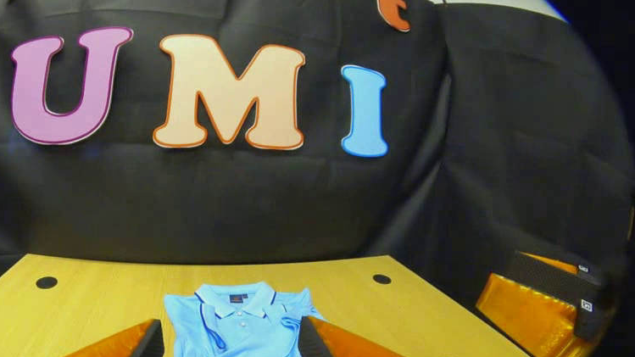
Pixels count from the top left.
Prompt: Of the point at x=346, y=271 and the black cloth wall at x=202, y=203, which lies nearer to the camera?
Response: The black cloth wall at x=202, y=203.

Prompt: For the point at x=393, y=209 and the point at x=102, y=221, whose distance to the camera is larger?
Response: The point at x=393, y=209.

Prompt: Need depth of the point at x=220, y=74 from the camera. Measure in cm.
Response: 53 centimetres.

Prompt: Can you tell how far the point at x=252, y=255 is from the camera (cm)?
Response: 66 centimetres.

